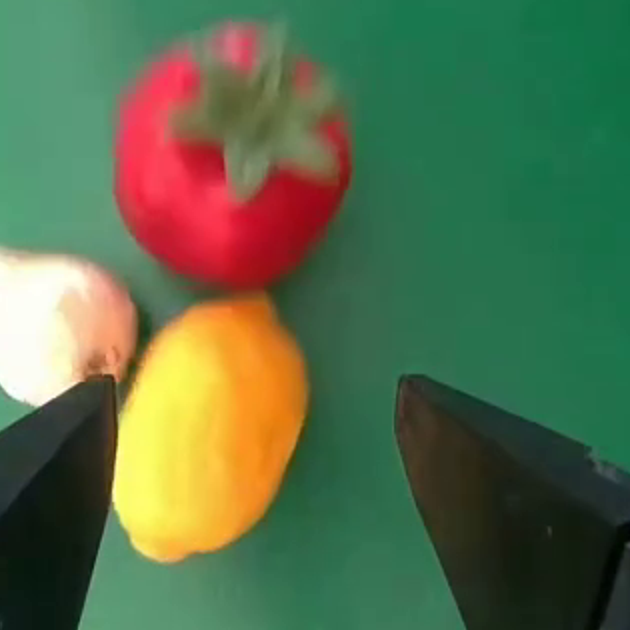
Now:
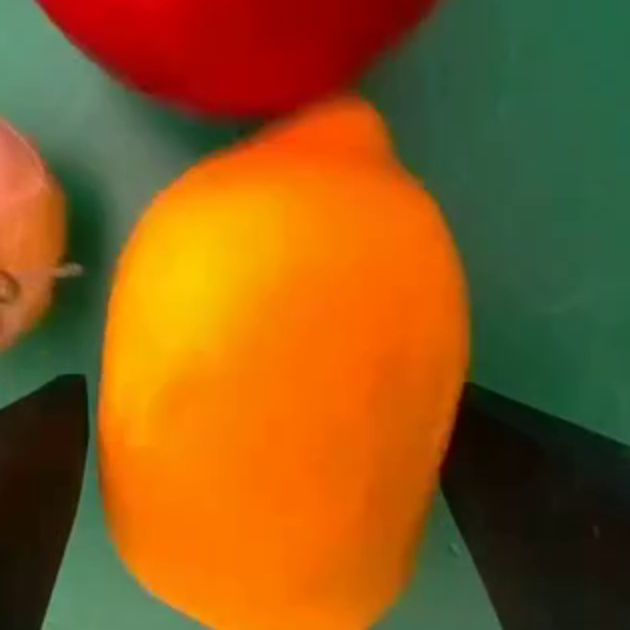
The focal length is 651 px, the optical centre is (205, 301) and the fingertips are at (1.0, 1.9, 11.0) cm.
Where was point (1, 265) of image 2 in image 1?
[110, 346]
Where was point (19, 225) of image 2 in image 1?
[119, 327]
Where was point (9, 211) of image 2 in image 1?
[115, 321]
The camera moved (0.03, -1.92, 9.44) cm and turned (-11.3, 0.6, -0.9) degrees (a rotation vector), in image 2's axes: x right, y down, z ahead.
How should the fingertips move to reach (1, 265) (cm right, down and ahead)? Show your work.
In image 1: (110, 346)
Lens distortion: small
Corrected for the turn = (110, 346) rotated by (11.3, -0.6, 0.9) degrees = (103, 215)
Parallax in x = 103 - 1 = 102 px
Pixels from centre = 103 - 205 = -102 px
Depth = (focal length · move right - pixels from centre · move ahead) / parallax = (651 · 0.03 - (-102) · 9.44) / 102 = (19.53 - (-962.88)) / 102 = 982.41 / 102 = 9.6 cm
Right of the camera = (x - centre x) · depth / focal length = (1 - 205) · 9.6 / 651 = -3.0 cm
Down from the camera = (y - centre y) · depth / focal length = (265 - 301) · 9.6 / 651 = -0.5 cm
From the fingertips = (right, down, depth) - fingertips = (-3.0, -0.5, 9.6) - (1.0, 1.9, 11.0) = (-4.0, -2.4, -1.4) cm
Between the fingers? no
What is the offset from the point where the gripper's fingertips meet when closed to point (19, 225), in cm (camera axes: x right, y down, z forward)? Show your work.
In image 1: (119, 327)
Lens distortion: small
Corrected for the turn = (119, 327) rotated by (11.3, -0.6, 0.9) degrees = (112, 196)
Parallax in x = 112 - 19 = 93 px
Pixels from centre = 112 - 205 = -93 px
Depth = (focal length · move right - pixels from centre · move ahead) / parallax = (651 · 0.03 - (-93) · 9.44) / 93 = (19.53 - (-877.92)) / 93 = 897.45 / 93 = 9.7 cm
Right of the camera = (x - centre x) · depth / focal length = (19 - 205) · 9.7 / 651 = -2.8 cm
Down from the camera = (y - centre y) · depth / focal length = (225 - 301) · 9.7 / 651 = -1.1 cm
From the fingertips = (right, down, depth) - fingertips = (-2.8, -1.1, 9.7) - (1.0, 1.9, 11.0) = (-3.8, -3.0, -1.3) cm
Between the fingers? no
